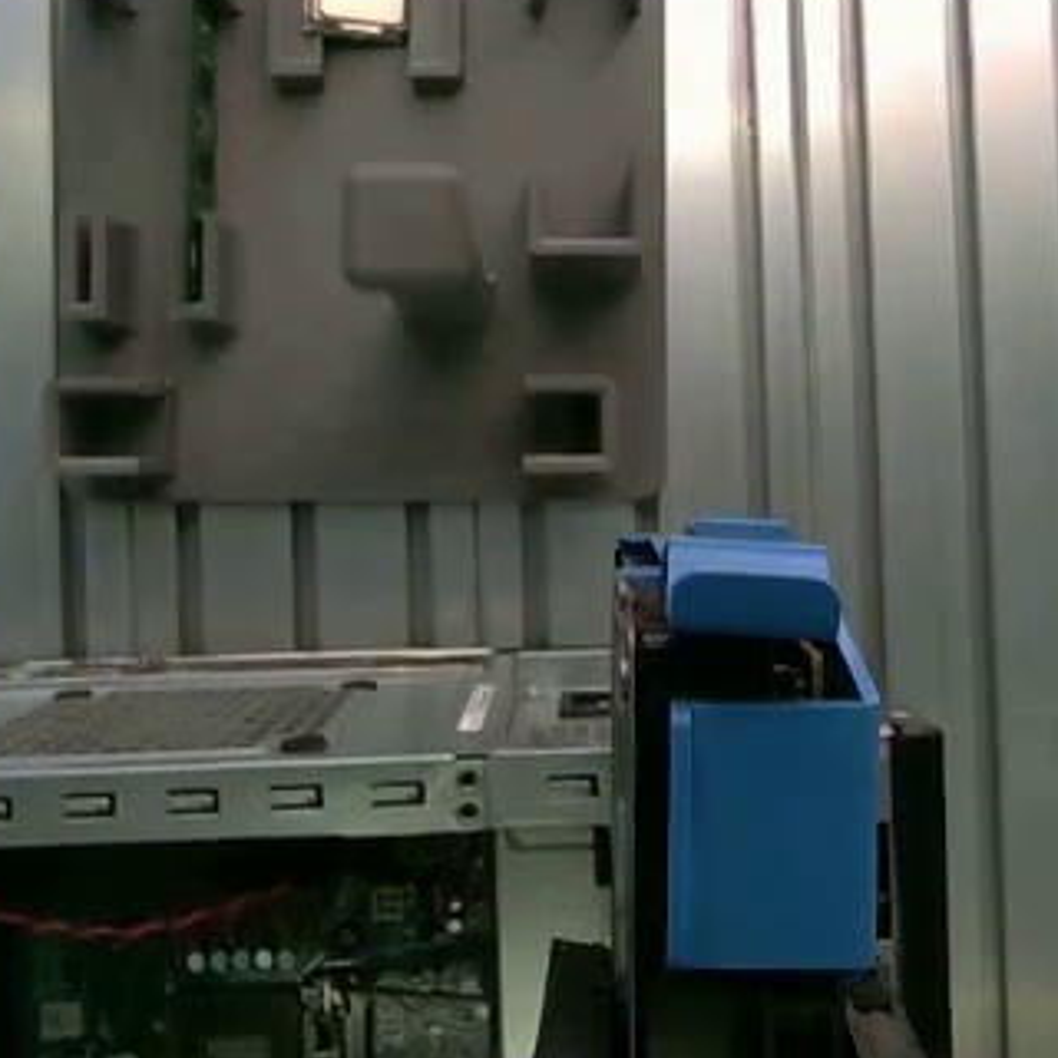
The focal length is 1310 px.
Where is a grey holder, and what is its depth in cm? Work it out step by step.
Pixel: (358, 110)
Opposite edges: (57, 186), (662, 186)
Apparent size = 662 − 57 = 605 px
Real size ≈ 20.6 cm
Distance = focal length × real size ÷ apparent size = 1310 × 20.6 ÷ 605 = 44.6 cm
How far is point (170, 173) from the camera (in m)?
0.442
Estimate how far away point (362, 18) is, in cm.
44.0
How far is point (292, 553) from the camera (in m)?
0.448
